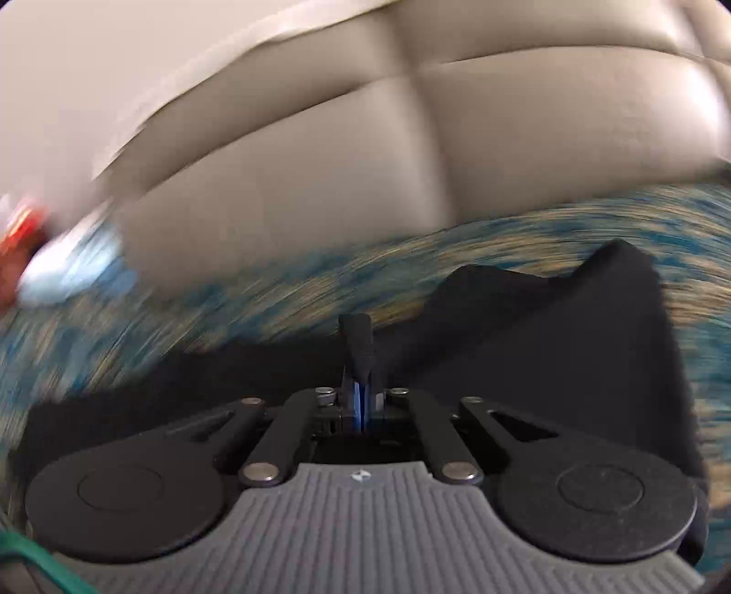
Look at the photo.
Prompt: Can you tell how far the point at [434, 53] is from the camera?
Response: 450 mm

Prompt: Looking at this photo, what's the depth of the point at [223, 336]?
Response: 376 mm

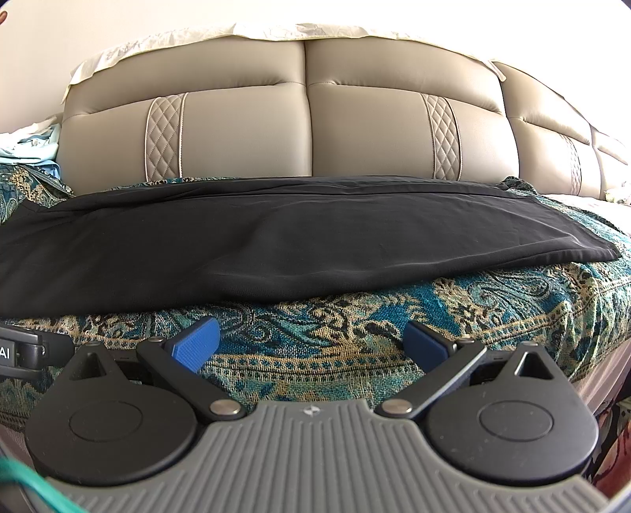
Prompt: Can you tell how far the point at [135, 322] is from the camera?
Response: 146 mm

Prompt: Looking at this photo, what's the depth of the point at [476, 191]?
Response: 382 mm

